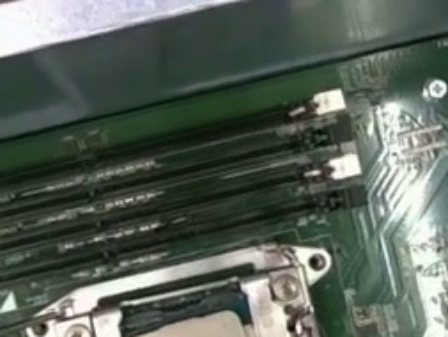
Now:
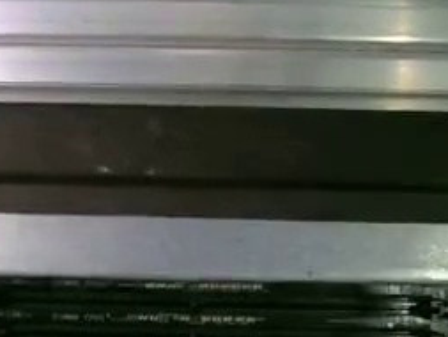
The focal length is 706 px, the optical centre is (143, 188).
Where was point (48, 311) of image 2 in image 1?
out of view
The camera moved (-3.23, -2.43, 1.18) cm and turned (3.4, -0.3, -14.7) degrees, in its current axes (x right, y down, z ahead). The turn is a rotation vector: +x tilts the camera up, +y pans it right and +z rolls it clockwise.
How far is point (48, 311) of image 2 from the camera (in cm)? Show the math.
In image 1: out of view, so can't triangulate
Estimated depth: about 22.0 cm
